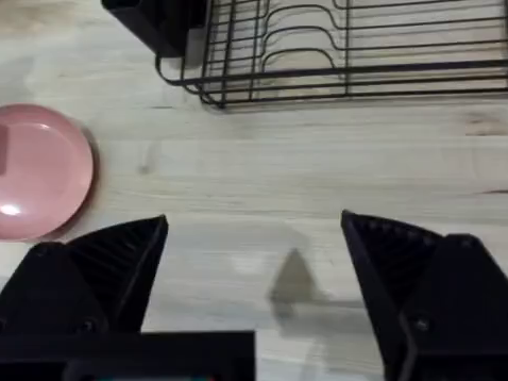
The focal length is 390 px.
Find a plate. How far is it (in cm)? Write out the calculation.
Pixel: (16, 193)
Edge pixels: (17, 104), (17, 239)
Apparent size = 239 − 104 = 135 px
Actual size ≈ 18.4 cm
Depth = focal length × actual size ÷ apparent size = 390 × 18.4 ÷ 135 = 53.2 cm
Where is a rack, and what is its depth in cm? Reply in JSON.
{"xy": [283, 49], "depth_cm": 48.0}
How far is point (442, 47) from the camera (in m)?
0.430
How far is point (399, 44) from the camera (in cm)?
44.5
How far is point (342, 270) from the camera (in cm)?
40.0
